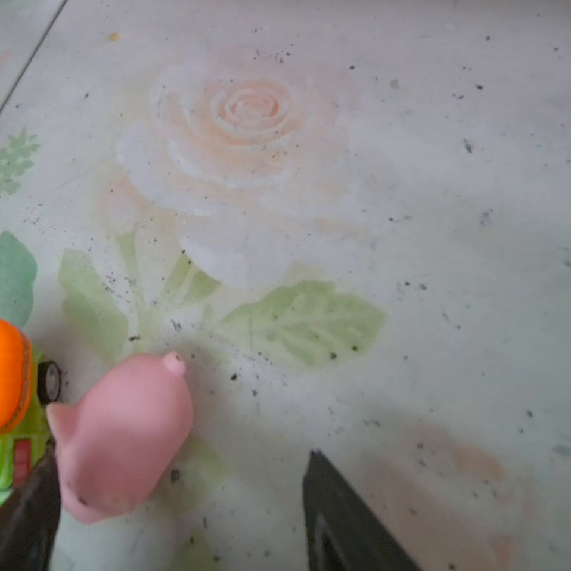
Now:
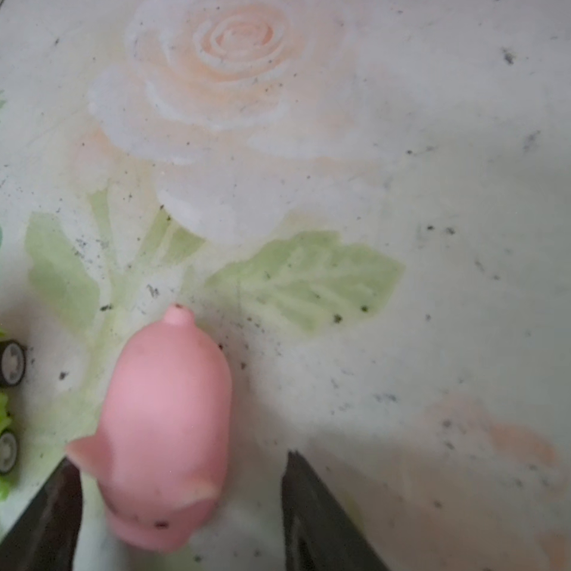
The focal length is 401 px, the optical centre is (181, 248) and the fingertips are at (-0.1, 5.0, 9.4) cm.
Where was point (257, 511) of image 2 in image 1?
[268, 517]
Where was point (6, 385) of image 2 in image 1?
[47, 402]
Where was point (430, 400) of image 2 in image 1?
[407, 426]
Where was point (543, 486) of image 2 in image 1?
[494, 497]
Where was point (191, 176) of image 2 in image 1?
[209, 226]
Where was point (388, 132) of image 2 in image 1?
[374, 201]
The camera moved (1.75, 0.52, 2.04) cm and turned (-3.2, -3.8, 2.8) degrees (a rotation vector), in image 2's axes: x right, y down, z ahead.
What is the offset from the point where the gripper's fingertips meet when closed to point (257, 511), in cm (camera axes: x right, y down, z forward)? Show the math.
In image 1: (268, 517)
Lens distortion: small
With the camera's turn undone = (268, 517) rotated by (3.2, 3.8, -2.8) degrees = (305, 485)
Disparity in x = 305 - 257 = 48 px
Pixels from centre = 305 - 181 = 124 px
Depth = (focal length × move right - pixels from centre × move ahead) / disparity = (401 × 1.75 - 124 × 2.04) / 48 = (701.75 - 252.96) / 48 = 448.79 / 48 = 9.3 cm
Right of the camera ≈ 1.8 cm
Down from the camera ≈ 5.7 cm
Offset = (right, down, depth) - fingertips = (1.8, 5.7, 9.3) - (-0.1, 5.0, 9.4) = (1.9, 0.7, -0.1) cm
Is that point where the fingertips would close? yes
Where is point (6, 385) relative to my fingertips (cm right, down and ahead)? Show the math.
In image 1: (47, 402)
Lens distortion: small
With the camera's turn undone = (47, 402) rotated by (3.2, 3.8, -2.8) degrees = (85, 380)
Disparity in x = 85 - 6 = 79 px
Pixels from centre = 85 - 181 = -96 px
Depth = (focal length × move right - pixels from centre × move ahead) / disparity = (401 × 1.75 - (-96) × 2.04) / 79 = (701.75 - (-195.84)) / 79 = 897.59 / 79 = 11.4 cm
Right of the camera ≈ -5.0 cm
Down from the camera ≈ 3.6 cm
Offset = (right, down, depth) - fingertips = (-5.0, 3.6, 11.4) - (-0.1, 5.0, 9.4) = (-4.9, -1.4, 2.0) cm
Is that point where the fingertips would close? no
